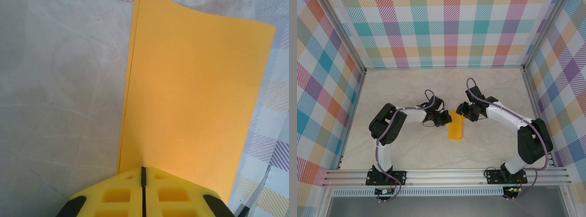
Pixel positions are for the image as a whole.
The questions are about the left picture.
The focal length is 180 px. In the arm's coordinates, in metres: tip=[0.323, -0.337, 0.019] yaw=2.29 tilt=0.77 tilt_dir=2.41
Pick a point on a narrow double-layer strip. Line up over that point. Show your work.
Narrow double-layer strip: at (193, 91)
Spot straight below the gripper: (141, 174)
Offset right in the image ≈ 0.036 m
Offset up in the image ≈ 0.040 m
Image right, in the arm's axes = (cos(yaw), sin(yaw)) = (cos(2.29), sin(2.29)) = (-0.659, 0.752)
Image up, in the arm's axes = (-sin(yaw), cos(yaw)) = (-0.752, -0.659)
Move = offset right × image right + offset up × image up = 0.036 × (-0.659, 0.752) + 0.040 × (-0.752, -0.659) = (-0.054, 0.001) m
Goal = tip + move = (0.323, -0.337) + (-0.054, 0.001) = (0.269, -0.336) m
Distance to move = √((-0.054)² + 0.001²) = 0.054 m
Lined up before moving (within 0.02 m)? 0.054 ≥ 0.02, so no
